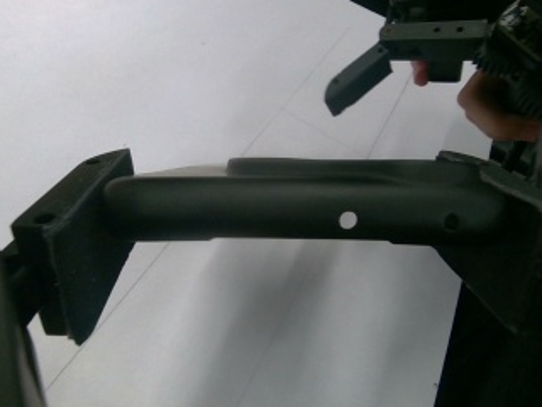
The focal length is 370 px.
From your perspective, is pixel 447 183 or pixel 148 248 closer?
pixel 447 183

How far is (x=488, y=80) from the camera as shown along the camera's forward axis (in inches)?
8.47

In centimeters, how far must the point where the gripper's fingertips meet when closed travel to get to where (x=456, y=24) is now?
14.2

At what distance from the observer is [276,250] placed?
0.885 ft

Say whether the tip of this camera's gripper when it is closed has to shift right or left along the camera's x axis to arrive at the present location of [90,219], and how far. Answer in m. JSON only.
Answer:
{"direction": "left", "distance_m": 0.041}

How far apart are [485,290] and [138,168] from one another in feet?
0.815

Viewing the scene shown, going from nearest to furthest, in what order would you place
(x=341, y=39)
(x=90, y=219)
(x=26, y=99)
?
(x=90, y=219) → (x=26, y=99) → (x=341, y=39)

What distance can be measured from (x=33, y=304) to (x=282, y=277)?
0.199m

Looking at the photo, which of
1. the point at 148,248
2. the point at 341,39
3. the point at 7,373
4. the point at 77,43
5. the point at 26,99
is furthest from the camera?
the point at 341,39

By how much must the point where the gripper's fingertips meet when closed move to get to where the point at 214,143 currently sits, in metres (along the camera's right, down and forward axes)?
(-0.049, -0.046, 0.200)

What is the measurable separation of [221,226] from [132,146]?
233 mm

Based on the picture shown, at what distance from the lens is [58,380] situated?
195 mm

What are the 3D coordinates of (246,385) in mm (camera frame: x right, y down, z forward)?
(-15, 108, 217)

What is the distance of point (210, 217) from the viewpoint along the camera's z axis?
8.1 cm

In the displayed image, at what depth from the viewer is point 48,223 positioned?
7.3 centimetres

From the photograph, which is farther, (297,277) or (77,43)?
(77,43)

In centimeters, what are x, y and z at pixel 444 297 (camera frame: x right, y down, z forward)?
(13.1, 7.1, 28.2)

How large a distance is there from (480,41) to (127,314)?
0.240 m

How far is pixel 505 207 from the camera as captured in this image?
8.0 centimetres

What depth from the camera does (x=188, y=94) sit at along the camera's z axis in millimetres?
332

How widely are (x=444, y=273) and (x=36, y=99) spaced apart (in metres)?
0.355

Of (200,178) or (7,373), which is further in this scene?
(200,178)

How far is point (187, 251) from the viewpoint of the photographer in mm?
252

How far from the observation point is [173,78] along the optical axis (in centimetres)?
33.7

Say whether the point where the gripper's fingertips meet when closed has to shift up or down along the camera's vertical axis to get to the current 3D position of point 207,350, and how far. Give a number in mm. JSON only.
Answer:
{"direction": "down", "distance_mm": 94}

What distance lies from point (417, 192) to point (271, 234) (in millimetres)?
33

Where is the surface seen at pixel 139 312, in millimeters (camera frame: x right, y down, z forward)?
(-81, 67, 224)
